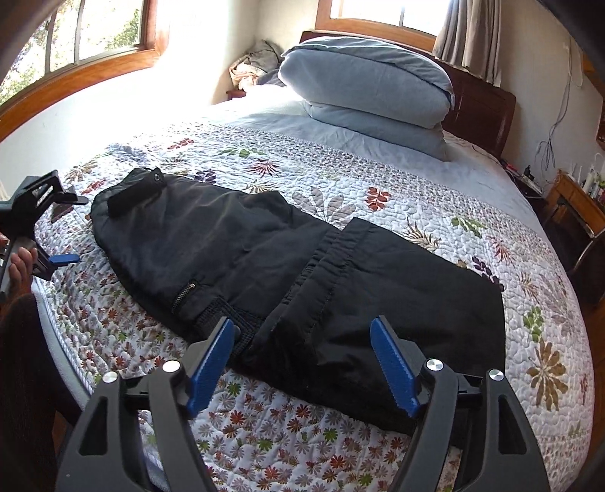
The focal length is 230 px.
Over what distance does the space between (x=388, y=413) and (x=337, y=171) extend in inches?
21.27

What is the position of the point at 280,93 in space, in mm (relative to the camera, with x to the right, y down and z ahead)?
(-125, -909, 1039)

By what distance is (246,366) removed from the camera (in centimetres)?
18.9

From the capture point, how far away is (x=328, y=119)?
858mm

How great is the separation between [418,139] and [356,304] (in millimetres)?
848

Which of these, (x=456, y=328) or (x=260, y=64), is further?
(x=260, y=64)

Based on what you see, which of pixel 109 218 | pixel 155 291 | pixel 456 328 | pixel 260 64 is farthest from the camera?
pixel 260 64

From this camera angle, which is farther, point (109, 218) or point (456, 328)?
point (109, 218)

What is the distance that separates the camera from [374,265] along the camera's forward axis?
0.769ft

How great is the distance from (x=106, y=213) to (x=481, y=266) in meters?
0.64

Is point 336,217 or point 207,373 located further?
point 336,217

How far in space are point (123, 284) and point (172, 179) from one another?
0.695ft

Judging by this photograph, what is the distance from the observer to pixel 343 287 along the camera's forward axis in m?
0.21

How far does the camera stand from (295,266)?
0.25m

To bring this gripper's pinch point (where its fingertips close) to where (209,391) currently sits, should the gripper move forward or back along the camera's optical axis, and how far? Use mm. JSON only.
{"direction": "back", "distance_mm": 56}

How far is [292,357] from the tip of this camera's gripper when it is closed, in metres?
0.06

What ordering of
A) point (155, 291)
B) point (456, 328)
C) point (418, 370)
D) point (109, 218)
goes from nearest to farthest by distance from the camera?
point (418, 370)
point (456, 328)
point (155, 291)
point (109, 218)

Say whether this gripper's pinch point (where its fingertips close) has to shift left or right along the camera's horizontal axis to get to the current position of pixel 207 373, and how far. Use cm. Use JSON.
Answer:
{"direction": "left", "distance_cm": 3.8}

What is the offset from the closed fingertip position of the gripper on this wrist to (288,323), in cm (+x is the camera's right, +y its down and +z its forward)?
(-1.1, 1.2, 3.8)

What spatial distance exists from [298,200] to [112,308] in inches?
14.71

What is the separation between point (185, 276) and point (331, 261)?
15.4 centimetres

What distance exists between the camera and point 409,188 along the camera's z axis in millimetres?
535

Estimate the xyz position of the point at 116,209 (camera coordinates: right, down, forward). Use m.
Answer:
(-0.279, -0.074, 0.259)

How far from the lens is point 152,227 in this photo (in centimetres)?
27.7

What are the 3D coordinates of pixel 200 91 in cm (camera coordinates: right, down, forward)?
(-80.6, -130.8, 134.1)

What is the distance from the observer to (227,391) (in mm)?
187

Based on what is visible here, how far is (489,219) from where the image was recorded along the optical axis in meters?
0.47
